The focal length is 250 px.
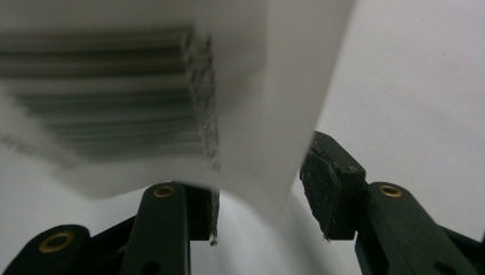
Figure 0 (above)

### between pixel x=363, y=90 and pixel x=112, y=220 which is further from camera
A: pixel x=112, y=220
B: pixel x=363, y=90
B

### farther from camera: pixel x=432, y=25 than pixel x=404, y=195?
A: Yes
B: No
A

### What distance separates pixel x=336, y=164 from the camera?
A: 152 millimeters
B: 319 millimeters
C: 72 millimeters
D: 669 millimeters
C

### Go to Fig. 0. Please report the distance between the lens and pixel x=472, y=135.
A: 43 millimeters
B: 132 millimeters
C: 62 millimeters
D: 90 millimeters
B

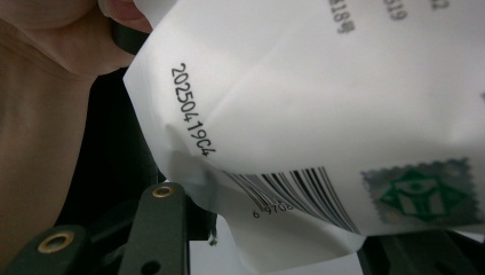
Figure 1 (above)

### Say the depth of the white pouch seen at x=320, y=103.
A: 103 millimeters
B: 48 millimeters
B

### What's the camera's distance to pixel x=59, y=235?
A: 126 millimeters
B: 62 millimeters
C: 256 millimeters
B

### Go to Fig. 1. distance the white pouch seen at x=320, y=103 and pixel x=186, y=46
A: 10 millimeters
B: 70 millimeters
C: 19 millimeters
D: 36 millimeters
D

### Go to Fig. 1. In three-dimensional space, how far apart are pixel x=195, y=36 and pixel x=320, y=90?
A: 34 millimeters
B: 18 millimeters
A

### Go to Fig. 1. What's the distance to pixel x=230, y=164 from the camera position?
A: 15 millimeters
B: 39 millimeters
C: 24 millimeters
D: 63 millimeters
D

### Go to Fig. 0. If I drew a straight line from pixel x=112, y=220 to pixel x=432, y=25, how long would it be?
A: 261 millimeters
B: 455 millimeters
A

